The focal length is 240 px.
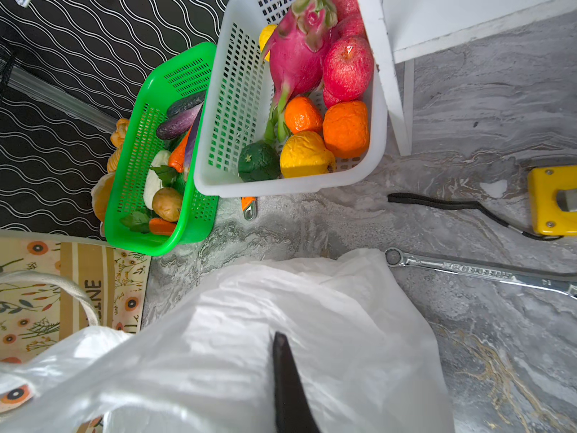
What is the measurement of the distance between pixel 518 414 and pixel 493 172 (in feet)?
0.675

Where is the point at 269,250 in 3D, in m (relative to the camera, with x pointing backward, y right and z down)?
(-0.385, -0.033, 0.050)

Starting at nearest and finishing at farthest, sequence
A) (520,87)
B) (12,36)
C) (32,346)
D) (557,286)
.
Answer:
(557,286), (520,87), (32,346), (12,36)

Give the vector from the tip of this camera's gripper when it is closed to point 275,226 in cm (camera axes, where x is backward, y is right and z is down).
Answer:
(-29.3, -1.6, -3.4)

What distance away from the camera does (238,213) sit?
0.433 m

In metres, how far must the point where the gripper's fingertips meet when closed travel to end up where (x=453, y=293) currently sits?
0.243

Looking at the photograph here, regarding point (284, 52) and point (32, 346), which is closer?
point (284, 52)

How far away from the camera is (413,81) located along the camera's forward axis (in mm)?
326

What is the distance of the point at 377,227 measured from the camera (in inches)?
12.26

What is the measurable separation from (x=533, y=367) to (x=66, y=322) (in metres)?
0.594

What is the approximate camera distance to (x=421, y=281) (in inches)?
10.92

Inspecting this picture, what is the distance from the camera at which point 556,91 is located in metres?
0.256

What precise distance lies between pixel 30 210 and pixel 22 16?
39.1 cm

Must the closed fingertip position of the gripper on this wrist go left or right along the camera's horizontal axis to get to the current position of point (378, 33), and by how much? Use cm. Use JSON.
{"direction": "right", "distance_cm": 6.4}

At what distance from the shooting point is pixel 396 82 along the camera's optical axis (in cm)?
19.7

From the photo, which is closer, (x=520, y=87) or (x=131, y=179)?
(x=520, y=87)

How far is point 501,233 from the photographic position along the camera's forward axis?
0.253 metres

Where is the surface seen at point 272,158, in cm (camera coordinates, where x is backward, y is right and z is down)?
(-36.6, -2.6, -8.4)

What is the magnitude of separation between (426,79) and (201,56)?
39.1cm

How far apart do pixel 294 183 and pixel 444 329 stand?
0.680 feet

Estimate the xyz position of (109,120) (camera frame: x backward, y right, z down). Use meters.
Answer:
(-0.706, -0.555, -0.279)

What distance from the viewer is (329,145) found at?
11.87 inches

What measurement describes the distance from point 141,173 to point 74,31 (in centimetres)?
29.6

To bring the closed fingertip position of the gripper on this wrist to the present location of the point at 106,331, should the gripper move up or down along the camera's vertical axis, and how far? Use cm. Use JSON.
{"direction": "down", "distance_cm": 2.6}

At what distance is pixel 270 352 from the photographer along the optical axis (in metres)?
0.088

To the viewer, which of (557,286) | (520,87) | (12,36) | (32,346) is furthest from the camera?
(12,36)
